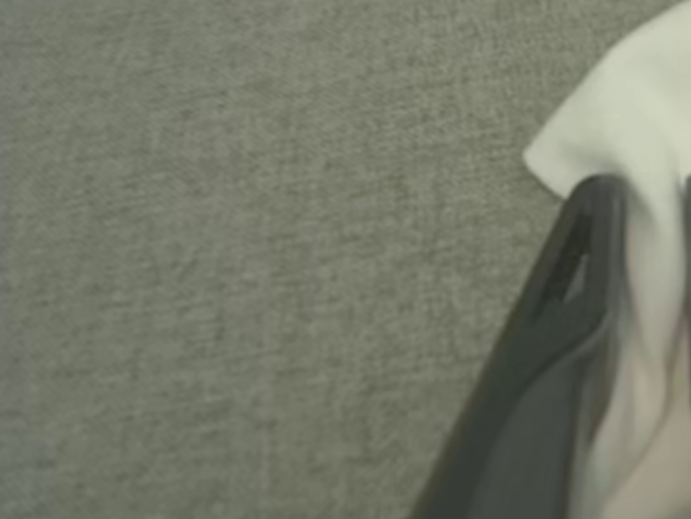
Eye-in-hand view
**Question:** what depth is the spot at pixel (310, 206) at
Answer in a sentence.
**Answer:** Relative to the camera, the spot at pixel (310, 206) sits at a depth of 0.110 metres.

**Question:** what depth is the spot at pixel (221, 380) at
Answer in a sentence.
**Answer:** Relative to the camera, the spot at pixel (221, 380) sits at a depth of 0.104 metres.

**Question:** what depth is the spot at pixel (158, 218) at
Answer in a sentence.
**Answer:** Relative to the camera, the spot at pixel (158, 218) sits at a depth of 0.119 metres.

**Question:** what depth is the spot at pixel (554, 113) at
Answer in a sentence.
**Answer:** Relative to the camera, the spot at pixel (554, 113) sits at a depth of 0.101 metres.

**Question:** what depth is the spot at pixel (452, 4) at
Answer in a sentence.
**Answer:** Relative to the camera, the spot at pixel (452, 4) sits at a depth of 0.116 metres.

